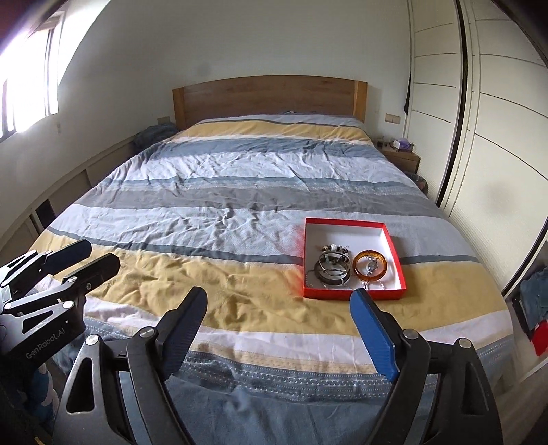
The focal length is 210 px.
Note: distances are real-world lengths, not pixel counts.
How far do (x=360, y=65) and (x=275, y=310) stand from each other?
2.115 m

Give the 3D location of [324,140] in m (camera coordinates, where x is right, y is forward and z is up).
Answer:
(0.313, 1.318, 0.631)

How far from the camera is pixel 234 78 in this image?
1.521 metres

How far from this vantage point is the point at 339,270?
0.423m

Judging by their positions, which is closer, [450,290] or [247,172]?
[450,290]

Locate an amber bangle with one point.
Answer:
[371, 266]

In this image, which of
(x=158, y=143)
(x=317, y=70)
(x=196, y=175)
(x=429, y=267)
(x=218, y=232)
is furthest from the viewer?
(x=317, y=70)

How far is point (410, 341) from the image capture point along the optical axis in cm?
6.7

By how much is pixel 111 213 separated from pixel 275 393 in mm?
786

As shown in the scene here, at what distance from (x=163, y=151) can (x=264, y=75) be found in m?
1.110

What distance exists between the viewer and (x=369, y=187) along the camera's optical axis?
74.1 centimetres

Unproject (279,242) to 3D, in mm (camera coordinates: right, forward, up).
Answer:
(2, 495, -23)

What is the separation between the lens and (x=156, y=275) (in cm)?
40.3

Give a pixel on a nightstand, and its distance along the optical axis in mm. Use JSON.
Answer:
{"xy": [401, 156], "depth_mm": 1541}

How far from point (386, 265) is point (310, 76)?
1.812m

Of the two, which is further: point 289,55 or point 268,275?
point 289,55

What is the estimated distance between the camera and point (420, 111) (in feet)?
4.467

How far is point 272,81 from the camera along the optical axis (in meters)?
1.534

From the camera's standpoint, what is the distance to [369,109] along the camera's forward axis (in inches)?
64.89
